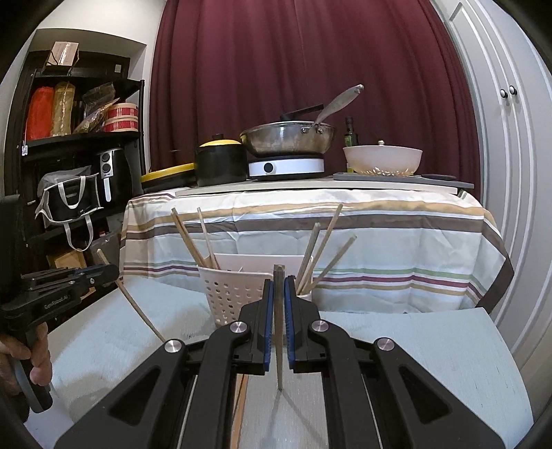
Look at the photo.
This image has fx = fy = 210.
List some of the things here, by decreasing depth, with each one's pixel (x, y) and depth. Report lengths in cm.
- black air fryer: [114, 181], 81.7 cm
- red round box: [127, 123], 81.5 cm
- red round box: [123, 110], 76.9 cm
- dark glass bottle: [351, 137], 75.3 cm
- black pot: [219, 161], 71.5 cm
- white induction cooker: [301, 166], 59.8 cm
- stainless steel wok: [292, 137], 54.8 cm
- white bowl: [370, 160], 47.1 cm
- striped tablecloth: [412, 251], 41.0 cm
- white plastic basket: [239, 282], 31.5 cm

